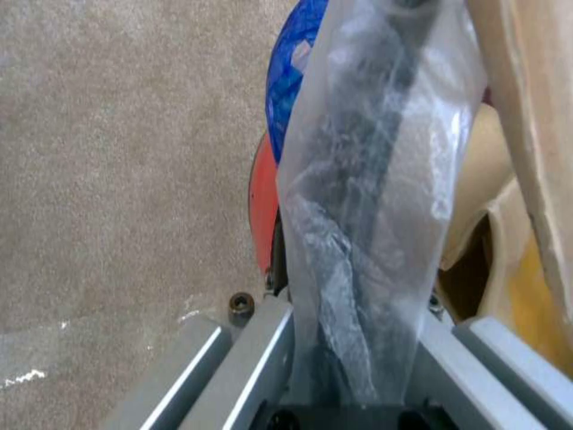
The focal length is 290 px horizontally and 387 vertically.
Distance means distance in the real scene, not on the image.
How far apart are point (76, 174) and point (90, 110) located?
66mm

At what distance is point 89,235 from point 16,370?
0.12m

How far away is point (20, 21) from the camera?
0.36 m

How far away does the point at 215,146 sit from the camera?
1.356 ft

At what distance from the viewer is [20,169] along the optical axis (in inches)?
13.42

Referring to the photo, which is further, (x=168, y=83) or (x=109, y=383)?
(x=168, y=83)

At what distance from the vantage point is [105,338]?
0.34 meters

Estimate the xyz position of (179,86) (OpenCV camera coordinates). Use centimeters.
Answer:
(-14.8, -13.4, 40.7)

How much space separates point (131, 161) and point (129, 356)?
182 mm

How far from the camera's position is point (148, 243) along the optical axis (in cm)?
36.9

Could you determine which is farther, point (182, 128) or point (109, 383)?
point (182, 128)

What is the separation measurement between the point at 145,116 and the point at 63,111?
9.6cm

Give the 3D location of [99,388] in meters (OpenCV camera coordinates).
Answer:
(-0.213, 0.149, 0.330)

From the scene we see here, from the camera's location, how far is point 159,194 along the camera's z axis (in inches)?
15.01

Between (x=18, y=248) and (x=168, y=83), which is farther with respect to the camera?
(x=168, y=83)

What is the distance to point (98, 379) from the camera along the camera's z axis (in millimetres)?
332

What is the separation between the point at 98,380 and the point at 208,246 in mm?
167

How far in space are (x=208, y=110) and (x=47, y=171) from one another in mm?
204

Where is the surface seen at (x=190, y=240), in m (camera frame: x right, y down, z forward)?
(-0.125, 0.025, 0.383)

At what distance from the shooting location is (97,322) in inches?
13.43

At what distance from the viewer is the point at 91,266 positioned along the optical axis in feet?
1.15
